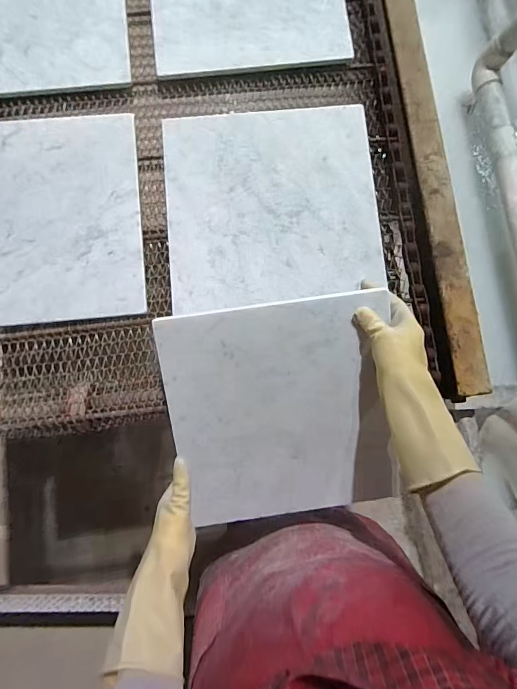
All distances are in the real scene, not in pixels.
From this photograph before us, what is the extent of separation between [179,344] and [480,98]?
1413mm

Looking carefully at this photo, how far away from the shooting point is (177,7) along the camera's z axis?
0.615 metres

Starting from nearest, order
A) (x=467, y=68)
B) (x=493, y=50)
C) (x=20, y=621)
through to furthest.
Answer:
(x=20, y=621) < (x=493, y=50) < (x=467, y=68)

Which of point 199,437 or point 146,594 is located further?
point 199,437

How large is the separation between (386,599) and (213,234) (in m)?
0.476

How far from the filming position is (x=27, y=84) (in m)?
0.596

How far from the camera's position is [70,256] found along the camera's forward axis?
56.4 centimetres

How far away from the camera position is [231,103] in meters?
0.621

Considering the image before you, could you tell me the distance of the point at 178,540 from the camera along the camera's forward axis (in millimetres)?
503

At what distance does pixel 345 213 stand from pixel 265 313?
203 millimetres

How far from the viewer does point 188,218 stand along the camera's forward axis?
57.6 cm

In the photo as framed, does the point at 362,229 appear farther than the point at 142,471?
No

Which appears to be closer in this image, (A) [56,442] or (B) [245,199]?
(B) [245,199]

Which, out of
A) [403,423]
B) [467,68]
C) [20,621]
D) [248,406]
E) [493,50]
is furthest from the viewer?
[467,68]

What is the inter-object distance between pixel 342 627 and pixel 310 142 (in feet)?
1.942

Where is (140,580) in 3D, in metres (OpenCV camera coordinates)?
(-0.137, 0.274, 0.470)

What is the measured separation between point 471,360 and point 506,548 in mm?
265

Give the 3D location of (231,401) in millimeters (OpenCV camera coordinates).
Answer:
(-36, 76, 537)

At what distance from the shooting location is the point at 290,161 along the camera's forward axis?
58.7 cm

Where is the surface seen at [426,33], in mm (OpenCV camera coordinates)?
(665, -1231, 1590)

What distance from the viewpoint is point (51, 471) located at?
118.3 centimetres

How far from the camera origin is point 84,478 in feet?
3.890

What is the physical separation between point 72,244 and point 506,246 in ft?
4.157
